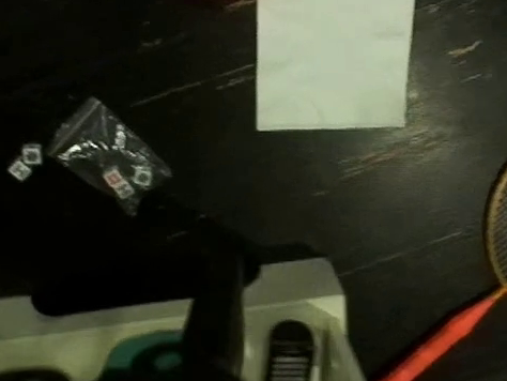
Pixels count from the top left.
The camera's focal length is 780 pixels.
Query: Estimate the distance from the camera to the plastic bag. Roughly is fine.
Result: approximately 818 millimeters
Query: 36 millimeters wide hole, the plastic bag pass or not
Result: no
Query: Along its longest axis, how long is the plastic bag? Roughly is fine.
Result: approximately 110 millimeters
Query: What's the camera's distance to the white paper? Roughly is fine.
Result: approximately 818 millimeters
